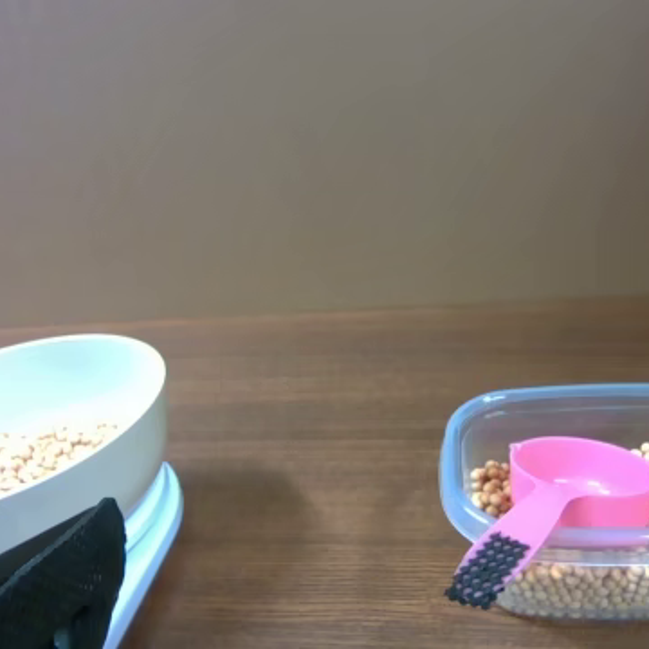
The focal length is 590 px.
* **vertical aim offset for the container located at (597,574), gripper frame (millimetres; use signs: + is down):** +136
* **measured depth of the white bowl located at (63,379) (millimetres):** 378
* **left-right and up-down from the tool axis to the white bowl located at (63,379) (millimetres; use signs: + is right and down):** [-226, +119]
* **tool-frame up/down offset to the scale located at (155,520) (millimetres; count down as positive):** +167
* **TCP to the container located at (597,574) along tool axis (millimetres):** 116
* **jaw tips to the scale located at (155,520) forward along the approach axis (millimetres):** 180
